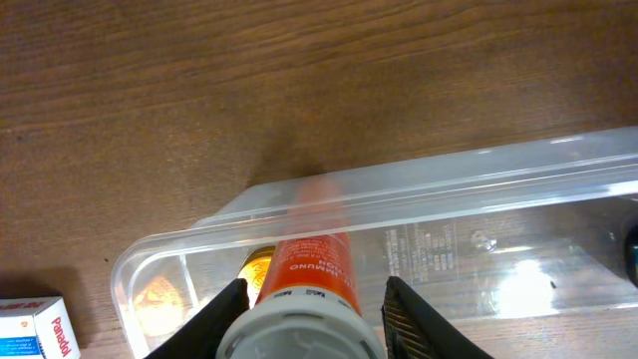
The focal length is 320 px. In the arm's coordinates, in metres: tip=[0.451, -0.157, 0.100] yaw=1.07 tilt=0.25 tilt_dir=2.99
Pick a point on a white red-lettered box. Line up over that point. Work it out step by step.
White red-lettered box: pixel (36, 330)
Where the gripper would land: (334, 198)
Offset right in the picture ~ -0.191 m
Offset up in the picture ~ -0.090 m
Picture right, in the arm's axes = (cos(yaw), sin(yaw)) = (cos(1.07), sin(1.07)) = (0.480, 0.877)
Picture up, in the arm's axes = (-sin(yaw), cos(yaw)) = (-0.877, 0.480)
Move = offset right * picture right + offset up * picture up = -0.191 * (0.480, 0.877) + (-0.090) * (-0.877, 0.480) = (-0.013, -0.211) m
Goal = tip + move = (0.451, -0.157) + (-0.013, -0.211) = (0.438, -0.368) m
Distance to move = sqrt((-0.013)**2 + (-0.211)**2) = 0.211 m
Lined up before the move (within 0.02 m)? 0.211 >= 0.02, so no
